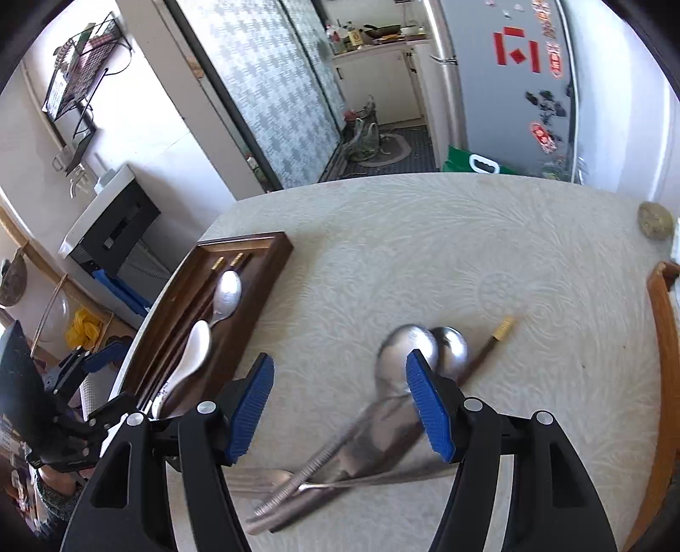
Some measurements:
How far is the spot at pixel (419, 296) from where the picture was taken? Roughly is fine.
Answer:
About 22 cm from the camera.
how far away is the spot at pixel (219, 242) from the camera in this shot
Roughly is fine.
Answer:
It's 34 cm away.
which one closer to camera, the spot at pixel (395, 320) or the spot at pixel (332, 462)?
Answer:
The spot at pixel (332, 462) is nearer.
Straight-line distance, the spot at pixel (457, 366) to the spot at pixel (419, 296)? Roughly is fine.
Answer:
Around 8 cm.
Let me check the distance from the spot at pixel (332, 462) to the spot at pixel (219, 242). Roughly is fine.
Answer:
That's roughly 31 cm.
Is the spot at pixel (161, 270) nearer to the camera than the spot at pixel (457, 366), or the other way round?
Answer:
That's the spot at pixel (457, 366).
